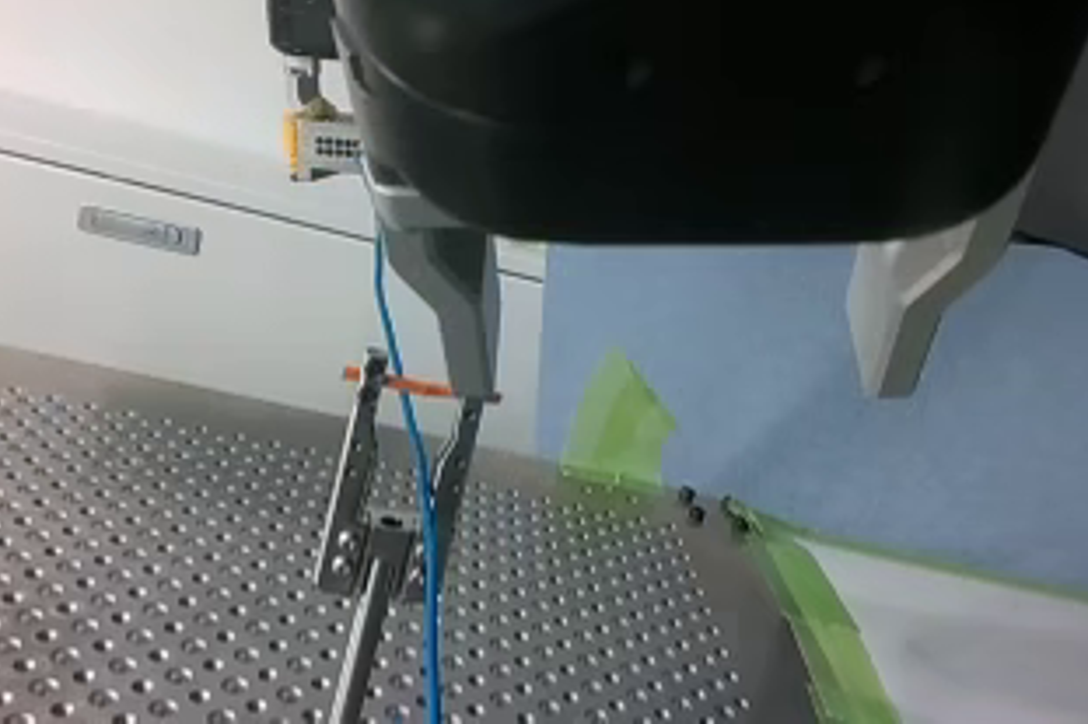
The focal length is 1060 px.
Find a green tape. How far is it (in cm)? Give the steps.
Position in the image: (624, 417)
Endpoints: (580, 409), (668, 432)
Size in pixels = √((668 − 580)² + (432 − 409)²) = 91 px
Real size ≈ 6.5 cm
Depth = focal length × real size / size in pixels = 1060 × 6.5 / 91 = 75.7 cm
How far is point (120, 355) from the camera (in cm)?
111.1
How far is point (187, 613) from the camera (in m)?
0.429
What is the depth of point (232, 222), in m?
1.091
